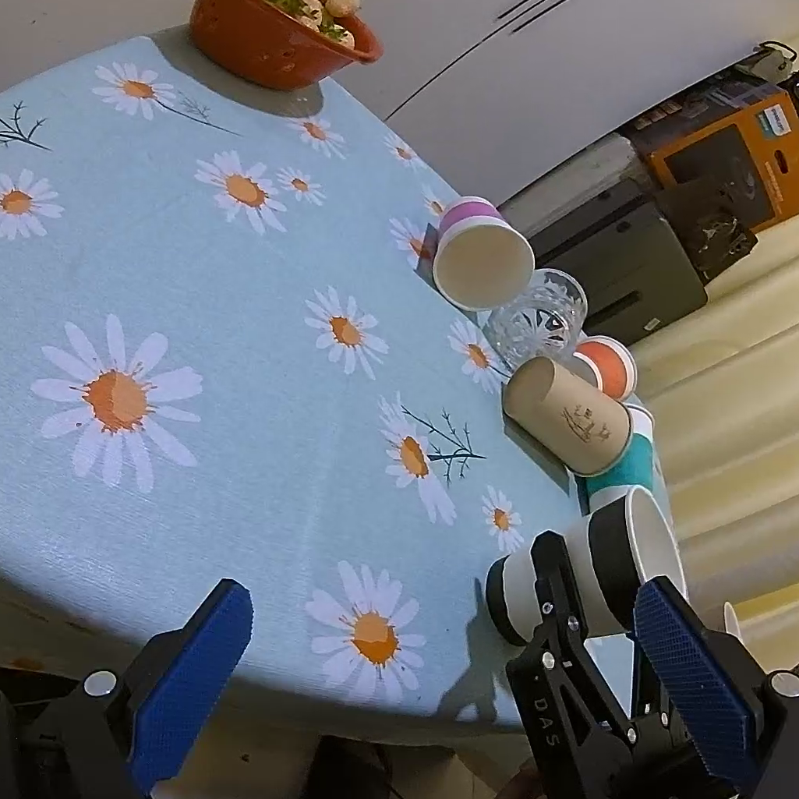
If a flash went off at the camera, which object would its light reach last, the black-banded paper cup at column 620, row 546 or the brown paper cup at column 581, row 426? the brown paper cup
Suppose a sound pulse were emitted from the camera. Which would it hit later, the black-banded paper cup at column 620, row 546 or the brown paper cup at column 581, row 426? the brown paper cup
If someone looks at a mirrored copy of this photo, which side, right or left, should they search for the brown paper cup at column 581, row 426? left
If you covered the half of the photo that does show the black-banded paper cup at column 620, row 546, which half would stay visible, left or right? left
After applying np.flipud to the image, which would appear lower, the brown paper cup at column 581, row 426 or the black-banded paper cup at column 620, row 546? the brown paper cup
